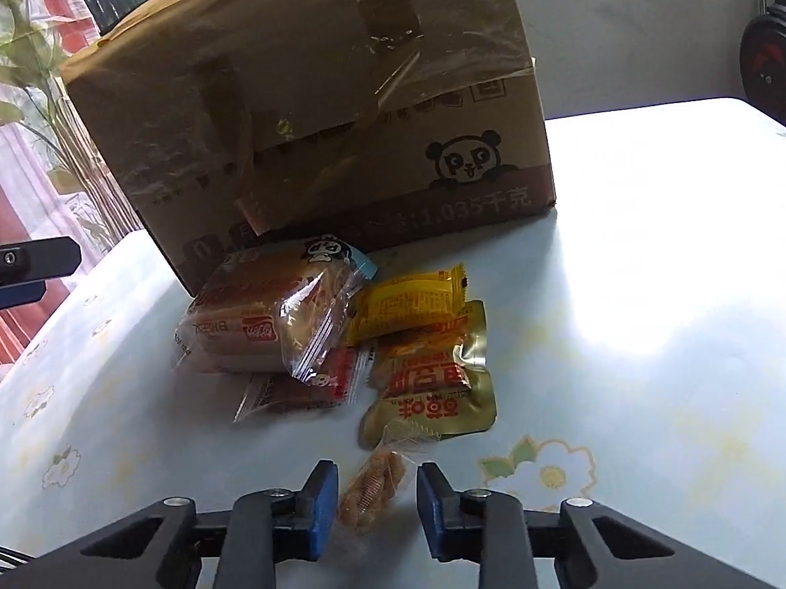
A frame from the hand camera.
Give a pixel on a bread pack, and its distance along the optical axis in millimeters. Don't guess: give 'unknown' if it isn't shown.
x=270, y=317, 223 mm

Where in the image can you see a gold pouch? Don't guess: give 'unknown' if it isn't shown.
x=434, y=385

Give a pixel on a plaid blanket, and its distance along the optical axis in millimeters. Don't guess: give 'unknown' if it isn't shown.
unknown

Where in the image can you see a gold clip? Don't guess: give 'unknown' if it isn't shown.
unknown

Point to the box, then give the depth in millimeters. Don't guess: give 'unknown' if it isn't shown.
x=316, y=108, 240 mm

